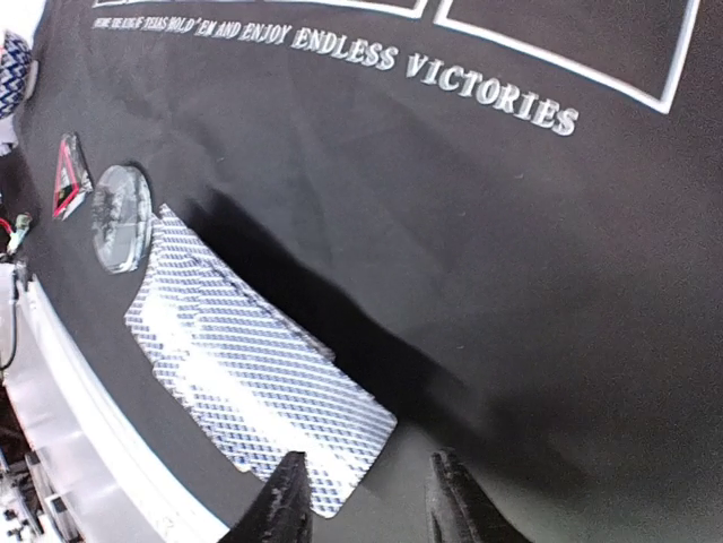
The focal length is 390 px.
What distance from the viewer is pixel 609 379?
0.088 meters

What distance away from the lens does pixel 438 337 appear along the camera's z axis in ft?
0.362

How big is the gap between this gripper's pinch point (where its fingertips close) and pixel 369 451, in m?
0.017

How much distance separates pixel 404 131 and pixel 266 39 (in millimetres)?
73

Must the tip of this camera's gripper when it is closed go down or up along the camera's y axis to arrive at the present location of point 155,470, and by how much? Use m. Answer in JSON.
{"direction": "down", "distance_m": 0.082}

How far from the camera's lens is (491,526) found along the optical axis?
0.057 metres

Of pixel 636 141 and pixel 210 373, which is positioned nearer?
pixel 636 141

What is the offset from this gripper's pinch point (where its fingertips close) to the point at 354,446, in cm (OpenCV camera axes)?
(-0.4, 0.2, 1.7)

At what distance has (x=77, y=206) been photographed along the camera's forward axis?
224 millimetres

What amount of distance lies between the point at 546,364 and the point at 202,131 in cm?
15.6

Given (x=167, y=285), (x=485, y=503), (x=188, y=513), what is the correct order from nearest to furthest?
1. (x=485, y=503)
2. (x=167, y=285)
3. (x=188, y=513)

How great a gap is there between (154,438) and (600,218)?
0.252m

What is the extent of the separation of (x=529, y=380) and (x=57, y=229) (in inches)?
13.68

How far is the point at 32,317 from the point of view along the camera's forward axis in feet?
1.061

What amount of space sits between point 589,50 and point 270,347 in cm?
12.8

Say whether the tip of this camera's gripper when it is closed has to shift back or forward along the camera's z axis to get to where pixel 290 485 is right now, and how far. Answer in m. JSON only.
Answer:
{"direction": "back", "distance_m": 0.019}

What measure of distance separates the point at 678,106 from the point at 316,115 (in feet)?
0.363

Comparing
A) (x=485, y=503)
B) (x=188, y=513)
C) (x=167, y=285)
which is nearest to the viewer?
(x=485, y=503)

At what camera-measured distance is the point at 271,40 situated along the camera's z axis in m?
0.127

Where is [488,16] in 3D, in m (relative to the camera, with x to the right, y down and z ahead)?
(0.036, -0.073, 0.091)

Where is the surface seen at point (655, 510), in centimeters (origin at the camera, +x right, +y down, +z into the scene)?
(9.2, 7.6, 8.0)

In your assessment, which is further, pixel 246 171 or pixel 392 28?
pixel 246 171

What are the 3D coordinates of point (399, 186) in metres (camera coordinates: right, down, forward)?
(0.010, -0.025, 0.111)

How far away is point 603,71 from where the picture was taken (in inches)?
3.13

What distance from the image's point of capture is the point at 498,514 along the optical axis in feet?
0.198

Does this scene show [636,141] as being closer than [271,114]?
Yes

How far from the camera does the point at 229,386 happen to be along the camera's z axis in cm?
12.4
